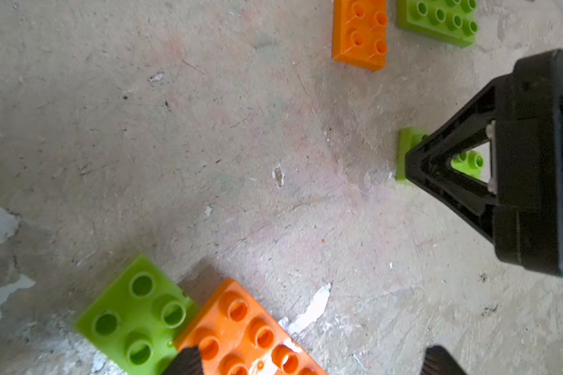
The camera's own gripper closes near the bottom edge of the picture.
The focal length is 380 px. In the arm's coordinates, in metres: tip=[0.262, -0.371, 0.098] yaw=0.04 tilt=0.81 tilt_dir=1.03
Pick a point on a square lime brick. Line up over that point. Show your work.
Square lime brick: pixel (133, 320)
Going straight down, the gripper lands at: (238, 318)
Error right in the picture ≈ -0.037 m
Error up in the picture ≈ 0.001 m
Picture right, in the arm's axes = (cos(yaw), sin(yaw)) = (cos(0.04), sin(0.04)) = (0.999, 0.040)
Picture up, in the arm's axes = (-sin(yaw), cos(yaw)) = (-0.040, 0.999)
Move = error right * picture right + error up * picture up = -0.037 * (0.999, 0.040) + 0.001 * (-0.040, 0.999) = (-0.037, 0.000) m
New position = tip + move = (0.262, -0.371) + (-0.037, 0.000) = (0.225, -0.371) m
Distance to move = sqrt((-0.037)^2 + 0.000^2) = 0.037 m
Lined up to begin with (within 0.02 m)? 0.037 >= 0.02, so no
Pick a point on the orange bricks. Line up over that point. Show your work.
Orange bricks: pixel (261, 367)
Going straight down, the gripper lands at: (238, 318)
Error right in the picture ≈ 0.012 m
Error up in the picture ≈ -0.020 m
Picture right, in the arm's axes = (cos(yaw), sin(yaw)) = (cos(0.04), sin(0.04)) = (0.999, 0.040)
Picture up, in the arm's axes = (-sin(yaw), cos(yaw)) = (-0.040, 0.999)
Move = error right * picture right + error up * picture up = 0.012 * (0.999, 0.040) + (-0.020) * (-0.040, 0.999) = (0.013, -0.019) m
New position = tip + move = (0.262, -0.371) + (0.013, -0.019) = (0.275, -0.390) m
Distance to move = sqrt(0.013^2 + (-0.019)^2) = 0.023 m
Lined up to begin with (within 0.02 m)? 0.023 >= 0.02, so no
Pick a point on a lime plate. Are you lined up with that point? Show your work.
Lime plate: pixel (437, 8)
Going straight down, the gripper lands at: (238, 318)
Error right in the picture ≈ 0.132 m
Error up in the picture ≈ 0.168 m
Picture right, in the arm's axes = (cos(yaw), sin(yaw)) = (cos(0.04), sin(0.04)) = (0.999, 0.040)
Picture up, in the arm's axes = (-sin(yaw), cos(yaw)) = (-0.040, 0.999)
Move = error right * picture right + error up * picture up = 0.132 * (0.999, 0.040) + 0.168 * (-0.040, 0.999) = (0.125, 0.173) m
New position = tip + move = (0.262, -0.371) + (0.125, 0.173) = (0.387, -0.198) m
Distance to move = sqrt(0.125^2 + 0.173^2) = 0.213 m
Lined up (within 0.02 m)? 0.213 >= 0.02, so no
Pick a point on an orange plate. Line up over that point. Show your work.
Orange plate: pixel (359, 8)
Going straight down, the gripper lands at: (238, 318)
Error right in the picture ≈ 0.066 m
Error up in the picture ≈ 0.147 m
Picture right, in the arm's axes = (cos(yaw), sin(yaw)) = (cos(0.04), sin(0.04)) = (0.999, 0.040)
Picture up, in the arm's axes = (-sin(yaw), cos(yaw)) = (-0.040, 0.999)
Move = error right * picture right + error up * picture up = 0.066 * (0.999, 0.040) + 0.147 * (-0.040, 0.999) = (0.060, 0.149) m
New position = tip + move = (0.262, -0.371) + (0.060, 0.149) = (0.322, -0.222) m
Distance to move = sqrt(0.060^2 + 0.149^2) = 0.161 m
Lined up to begin with (within 0.02 m)? 0.161 >= 0.02, so no
